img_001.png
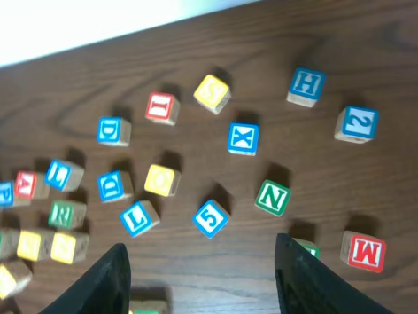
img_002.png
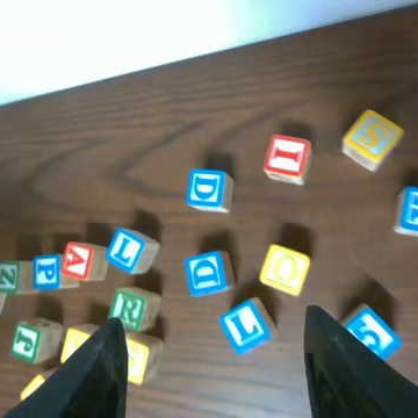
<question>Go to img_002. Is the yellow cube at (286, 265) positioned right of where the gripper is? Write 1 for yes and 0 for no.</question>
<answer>1</answer>
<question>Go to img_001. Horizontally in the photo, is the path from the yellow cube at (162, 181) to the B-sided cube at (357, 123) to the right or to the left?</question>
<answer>right</answer>
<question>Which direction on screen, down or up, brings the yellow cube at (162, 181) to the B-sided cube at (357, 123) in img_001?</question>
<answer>up</answer>
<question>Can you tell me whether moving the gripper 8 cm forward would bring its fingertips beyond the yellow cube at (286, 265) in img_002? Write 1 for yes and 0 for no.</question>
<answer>0</answer>
